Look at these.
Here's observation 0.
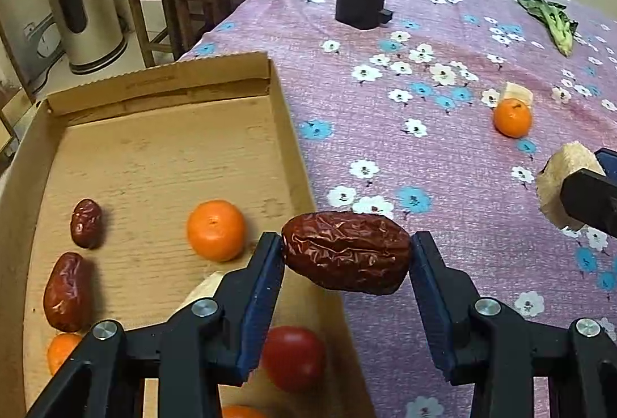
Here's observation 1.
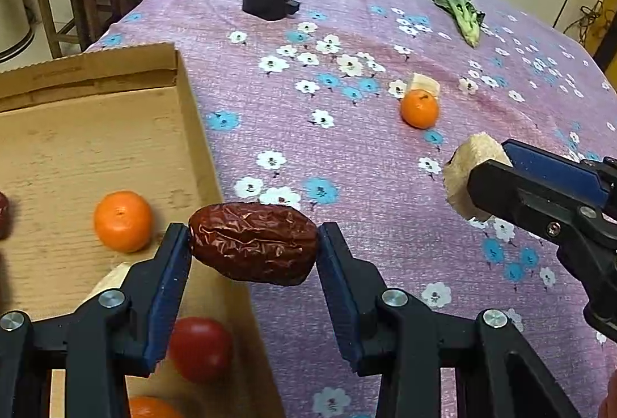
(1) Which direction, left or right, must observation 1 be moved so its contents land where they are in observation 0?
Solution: Right
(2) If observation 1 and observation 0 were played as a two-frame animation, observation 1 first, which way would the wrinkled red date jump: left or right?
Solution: Right
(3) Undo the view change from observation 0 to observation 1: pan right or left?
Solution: Left
